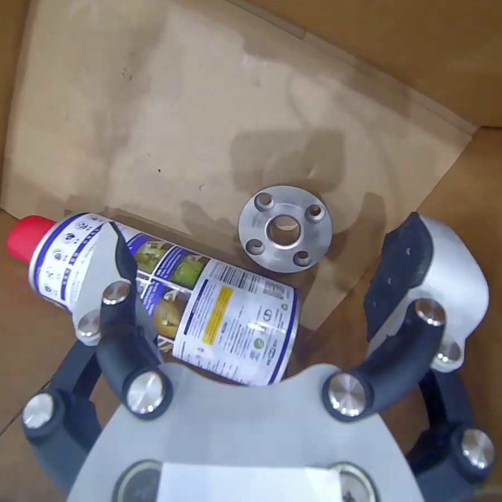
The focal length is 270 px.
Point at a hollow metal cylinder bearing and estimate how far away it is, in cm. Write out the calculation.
Position in the image: (283, 223)
Edge pixels: (238, 229), (332, 229)
Size in the image = 332 - 238 = 94 px
True size: about 5.5 cm
Distance = focal length * true size / size in the image = 270 * 5.5 / 94 = 15.8 cm
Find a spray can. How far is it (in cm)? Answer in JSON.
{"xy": [224, 319], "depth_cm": 14.1}
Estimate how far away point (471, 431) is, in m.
0.062
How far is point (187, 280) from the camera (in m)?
0.149
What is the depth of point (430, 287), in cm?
7.8
